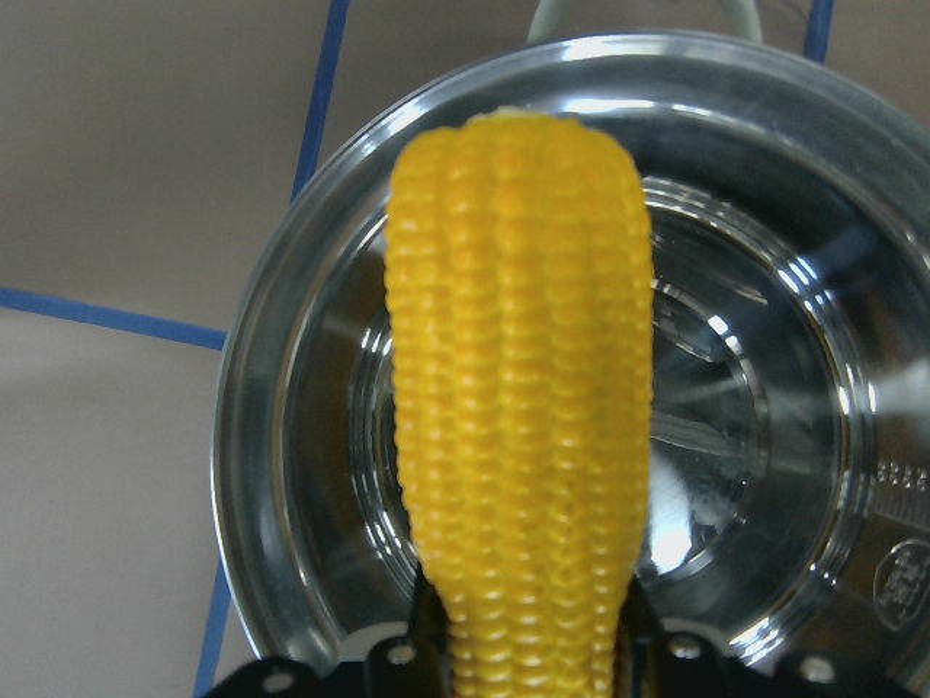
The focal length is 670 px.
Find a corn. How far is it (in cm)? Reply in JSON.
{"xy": [518, 279], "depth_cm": 11.3}
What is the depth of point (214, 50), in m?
0.36
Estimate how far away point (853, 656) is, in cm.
22.0
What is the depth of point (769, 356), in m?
0.27
